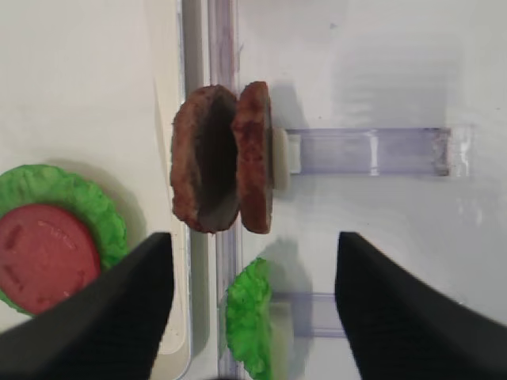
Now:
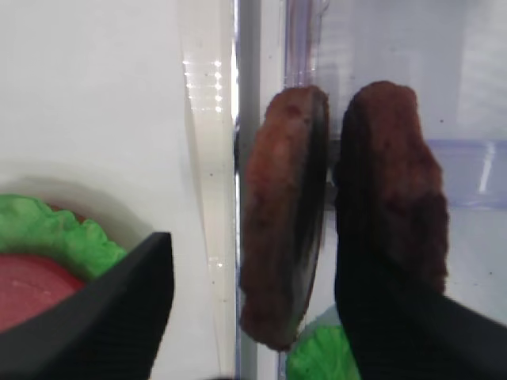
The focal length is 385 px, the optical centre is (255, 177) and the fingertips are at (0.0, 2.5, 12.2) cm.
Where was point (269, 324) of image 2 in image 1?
[185, 203]
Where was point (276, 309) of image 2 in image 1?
[188, 194]
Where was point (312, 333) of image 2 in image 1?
[245, 269]
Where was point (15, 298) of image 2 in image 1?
[39, 234]
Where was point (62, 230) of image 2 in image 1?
[73, 187]
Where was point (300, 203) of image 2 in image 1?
[201, 138]
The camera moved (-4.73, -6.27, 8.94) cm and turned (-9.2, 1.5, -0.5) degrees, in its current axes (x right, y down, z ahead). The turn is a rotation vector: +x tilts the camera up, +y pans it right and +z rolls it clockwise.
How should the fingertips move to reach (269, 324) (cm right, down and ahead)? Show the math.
In image 1: (185, 203)
Lens distortion: small
With the camera's turn undone = (185, 203) rotated by (9.2, -1.5, 0.5) degrees = (174, 140)
Parallax in y = 140 - 324 = -184 px
Pixels from centre = 140 - 177 = -37 px
Depth = (focal length * move down - pixels from centre * move ahead) / parallax = (385 * (-6.27) - (-37) * 8.94) / (-184) = (-2413.95 - (-330.78)) / (-184) = -2083.17 / (-184) = 11.3 cm
Right of the camera = (x - centre x) * depth / focal length = (269 - 255) * 11.3 / 385 = 0.4 cm
Down from the camera = (y - centre y) * depth / focal length = (324 - 177) * 11.3 / 385 = 4.3 cm
From the fingertips = (right, down, depth) - fingertips = (0.4, 4.3, 11.3) - (0.0, 2.5, 12.2) = (0.4, 1.8, -0.9) cm
Between the fingers? maybe
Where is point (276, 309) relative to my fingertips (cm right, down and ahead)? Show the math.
In image 1: (188, 194)
Lens distortion: small
With the camera's turn undone = (188, 194) rotated by (9.2, -1.5, 0.5) degrees = (177, 131)
Parallax in y = 131 - 309 = -178 px
Pixels from centre = 131 - 177 = -46 px
Depth = (focal length * move down - pixels from centre * move ahead) / parallax = (385 * (-6.27) - (-46) * 8.94) / (-178) = (-2413.95 - (-411.24)) / (-178) = -2002.71 / (-178) = 11.3 cm
Right of the camera = (x - centre x) * depth / focal length = (276 - 255) * 11.3 / 385 = 0.6 cm
Down from the camera = (y - centre y) * depth / focal length = (309 - 177) * 11.3 / 385 = 3.9 cm
From the fingertips = (right, down, depth) - fingertips = (0.6, 3.9, 11.3) - (0.0, 2.5, 12.2) = (0.6, 1.4, -0.9) cm
Between the fingers? yes
